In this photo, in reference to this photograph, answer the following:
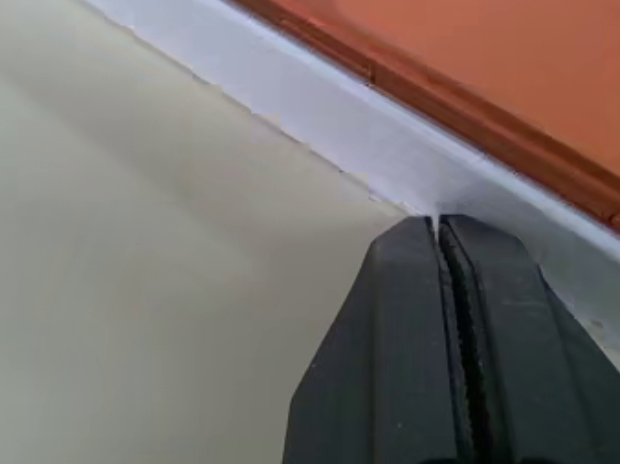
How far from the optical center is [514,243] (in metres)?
0.089

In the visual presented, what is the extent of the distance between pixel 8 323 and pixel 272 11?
56mm

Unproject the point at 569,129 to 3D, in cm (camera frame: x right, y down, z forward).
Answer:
(3.4, -1.3, 9.1)

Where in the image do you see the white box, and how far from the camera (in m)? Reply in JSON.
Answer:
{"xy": [331, 127], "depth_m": 0.107}

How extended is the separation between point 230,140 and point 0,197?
34mm

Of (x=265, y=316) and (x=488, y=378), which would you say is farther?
(x=265, y=316)

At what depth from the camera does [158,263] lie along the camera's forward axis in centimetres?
10.1

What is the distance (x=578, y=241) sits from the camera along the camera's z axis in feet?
0.290

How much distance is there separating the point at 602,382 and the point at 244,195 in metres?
0.059

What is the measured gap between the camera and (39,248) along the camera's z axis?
0.334 ft

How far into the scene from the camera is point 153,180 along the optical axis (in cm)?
10.9

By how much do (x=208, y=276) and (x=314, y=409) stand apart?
1.52 inches

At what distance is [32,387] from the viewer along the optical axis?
3.60 inches

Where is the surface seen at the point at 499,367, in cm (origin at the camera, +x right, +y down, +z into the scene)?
(1.7, 1.2, 6.3)

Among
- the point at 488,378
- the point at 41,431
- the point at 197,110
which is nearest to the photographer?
the point at 488,378

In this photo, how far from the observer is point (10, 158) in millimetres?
110

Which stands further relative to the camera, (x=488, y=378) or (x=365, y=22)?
(x=365, y=22)

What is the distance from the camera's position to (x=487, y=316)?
7.0cm
